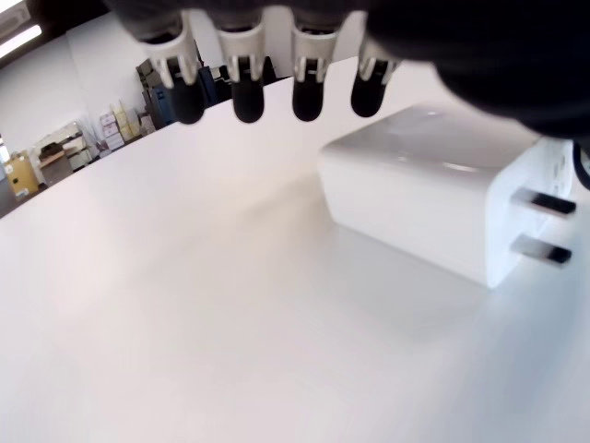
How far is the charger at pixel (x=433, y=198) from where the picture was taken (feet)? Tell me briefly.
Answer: About 0.3 ft.
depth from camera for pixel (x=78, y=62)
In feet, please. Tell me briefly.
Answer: It's 13.1 ft away.
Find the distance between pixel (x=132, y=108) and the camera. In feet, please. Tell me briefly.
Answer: Somewhere near 15.6 ft.
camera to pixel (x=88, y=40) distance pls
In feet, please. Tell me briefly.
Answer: Roughly 12.8 ft.
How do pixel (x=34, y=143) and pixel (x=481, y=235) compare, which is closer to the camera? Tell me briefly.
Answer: It looks like pixel (x=481, y=235) is nearer.
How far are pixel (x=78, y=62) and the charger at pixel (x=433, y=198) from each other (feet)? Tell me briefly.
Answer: My estimate is 17.2 ft.
